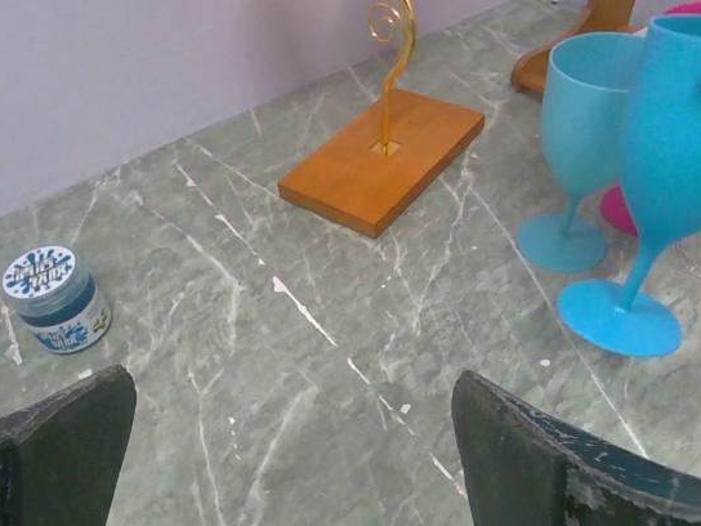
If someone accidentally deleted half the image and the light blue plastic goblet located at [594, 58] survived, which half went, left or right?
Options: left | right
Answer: left
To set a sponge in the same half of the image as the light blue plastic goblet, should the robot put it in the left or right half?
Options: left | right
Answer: right
